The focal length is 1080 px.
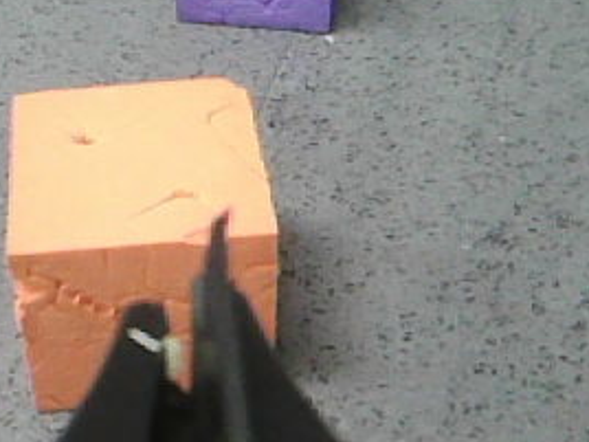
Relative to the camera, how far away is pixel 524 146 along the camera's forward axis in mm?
368

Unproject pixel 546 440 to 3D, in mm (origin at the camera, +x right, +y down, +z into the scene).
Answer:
(62, 54, 290)

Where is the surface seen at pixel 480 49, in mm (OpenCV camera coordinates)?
(68, -63, 404)

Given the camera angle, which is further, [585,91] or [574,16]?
[574,16]

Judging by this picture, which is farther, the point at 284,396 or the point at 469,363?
the point at 469,363

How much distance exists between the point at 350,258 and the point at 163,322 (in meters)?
0.222

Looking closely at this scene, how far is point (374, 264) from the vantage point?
32.8 cm

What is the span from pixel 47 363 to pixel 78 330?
0.015 m

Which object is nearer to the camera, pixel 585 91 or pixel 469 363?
pixel 469 363

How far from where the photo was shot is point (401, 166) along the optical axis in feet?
1.175

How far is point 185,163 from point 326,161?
3.87 inches

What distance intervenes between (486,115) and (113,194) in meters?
0.164

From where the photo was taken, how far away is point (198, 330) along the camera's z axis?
10.5 cm

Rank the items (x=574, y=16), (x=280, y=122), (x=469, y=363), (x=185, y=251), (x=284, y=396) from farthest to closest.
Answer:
(x=574, y=16)
(x=280, y=122)
(x=469, y=363)
(x=185, y=251)
(x=284, y=396)

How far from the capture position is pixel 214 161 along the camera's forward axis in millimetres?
269

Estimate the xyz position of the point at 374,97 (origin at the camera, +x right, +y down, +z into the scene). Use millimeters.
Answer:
(28, -43, 382)

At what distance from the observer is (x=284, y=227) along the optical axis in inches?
13.26

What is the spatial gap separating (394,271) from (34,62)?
156 millimetres

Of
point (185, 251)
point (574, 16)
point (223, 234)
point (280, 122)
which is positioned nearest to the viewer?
point (223, 234)

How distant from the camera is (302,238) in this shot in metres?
0.333

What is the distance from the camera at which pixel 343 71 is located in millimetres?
392

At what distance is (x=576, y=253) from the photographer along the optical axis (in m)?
0.335

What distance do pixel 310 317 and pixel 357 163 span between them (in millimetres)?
66
